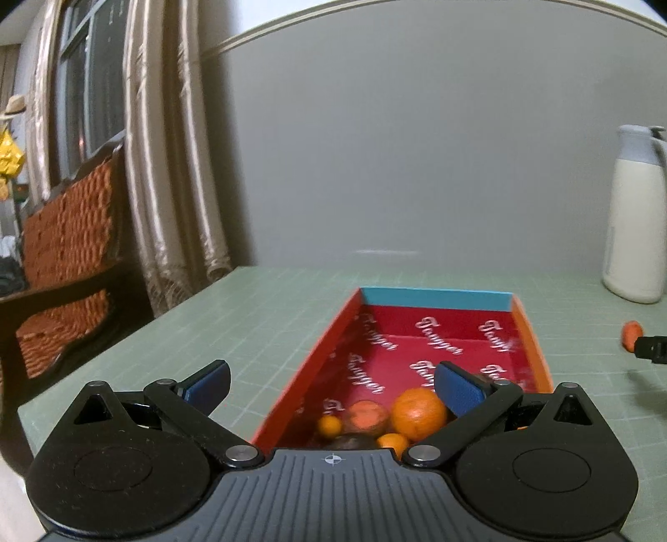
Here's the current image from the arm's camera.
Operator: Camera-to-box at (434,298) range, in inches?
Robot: 12.1
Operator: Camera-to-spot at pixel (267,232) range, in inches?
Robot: 26.4
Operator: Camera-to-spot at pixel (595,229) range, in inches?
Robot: 15.6
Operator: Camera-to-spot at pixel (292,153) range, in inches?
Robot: 22.9
